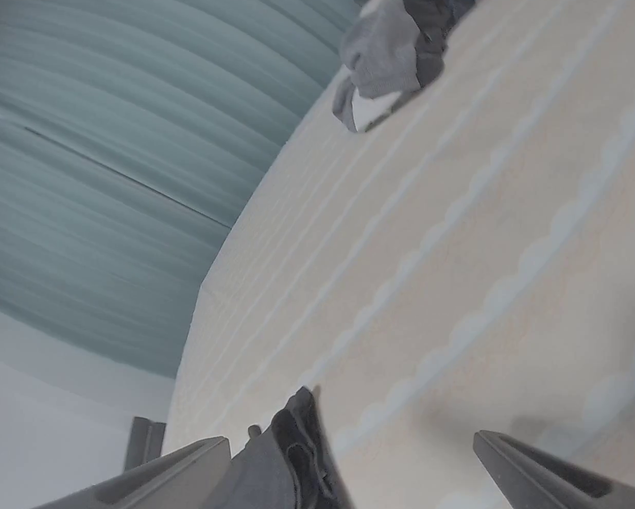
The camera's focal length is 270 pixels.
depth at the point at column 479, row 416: 10.1 centimeters.
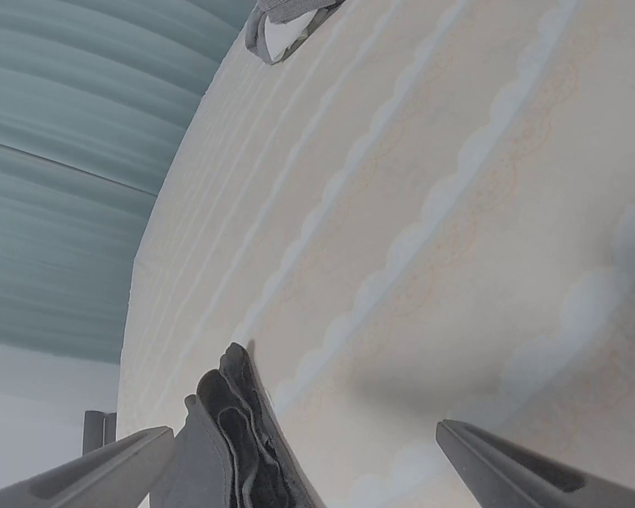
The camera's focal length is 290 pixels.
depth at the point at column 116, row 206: 142.8 centimeters.
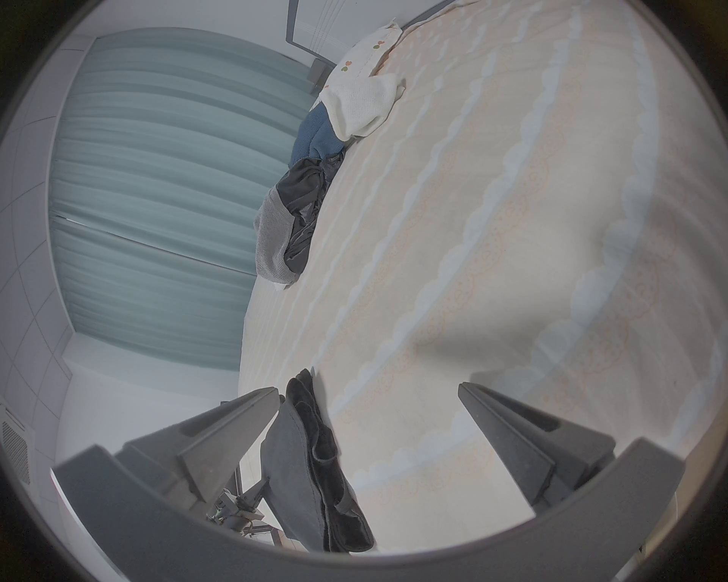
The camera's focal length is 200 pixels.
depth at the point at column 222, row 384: 210.6 centimeters.
